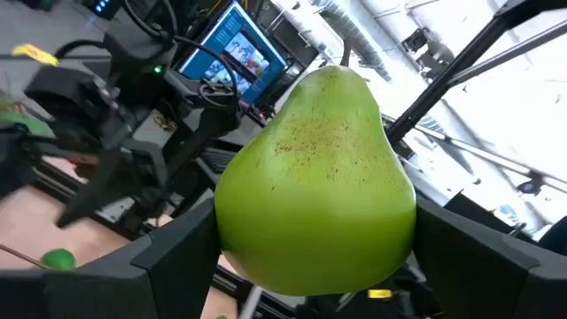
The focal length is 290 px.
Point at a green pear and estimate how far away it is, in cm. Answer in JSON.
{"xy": [315, 195], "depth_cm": 8.3}
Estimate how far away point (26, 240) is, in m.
0.526
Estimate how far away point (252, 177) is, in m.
0.088
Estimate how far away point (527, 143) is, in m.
3.909
